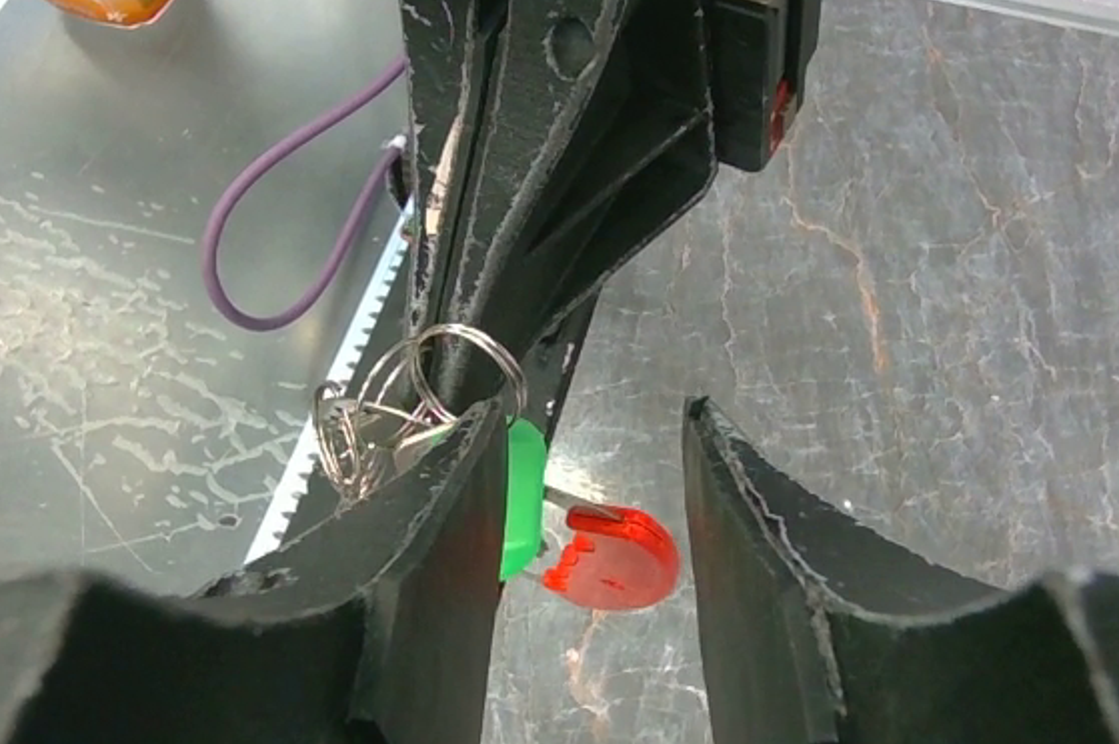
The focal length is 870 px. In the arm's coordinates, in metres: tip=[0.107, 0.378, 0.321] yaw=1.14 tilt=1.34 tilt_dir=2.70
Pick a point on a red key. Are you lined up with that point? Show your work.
Red key: at (617, 569)
Spot straight below the gripper: (593, 629)
Error right in the image: about 0.004 m
Error up in the image: about -0.017 m (as if seen from straight overhead; perspective puts the point's pixel above the landing spot)
Image right, in the arm's axes = (cos(yaw), sin(yaw)) = (cos(1.14), sin(1.14)) = (0.418, 0.909)
Image up, in the arm's axes = (-sin(yaw), cos(yaw)) = (-0.909, 0.418)
Move = error right * image right + error up * image up = 0.004 * (0.418, 0.909) + (-0.017) * (-0.909, 0.418) = (0.017, -0.003) m
New position = tip + move = (0.107, 0.378) + (0.017, -0.003) = (0.124, 0.375) m
Distance to move = sqrt(0.017^2 + (-0.003)^2) = 0.017 m
Lined up (within 0.02 m)? 0.017 < 0.02, so yes
